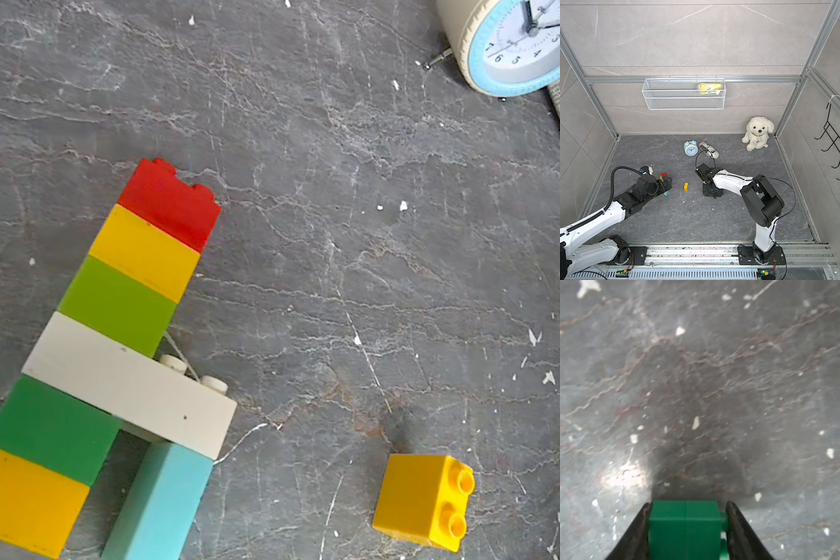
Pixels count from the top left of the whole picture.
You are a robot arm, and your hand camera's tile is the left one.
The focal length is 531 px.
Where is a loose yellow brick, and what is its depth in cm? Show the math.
Location: (420, 502)
Edges: (382, 488), (467, 507)
Span in pixels = √((467 − 382)² + (507 − 488)²) = 87 px
Physical span ≈ 3.8 cm
Distance = focal length × physical span ÷ span in pixels = 531 × 3.8 ÷ 87 = 23.2 cm
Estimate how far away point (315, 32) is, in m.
0.280
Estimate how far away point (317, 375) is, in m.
0.236
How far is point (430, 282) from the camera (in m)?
0.284
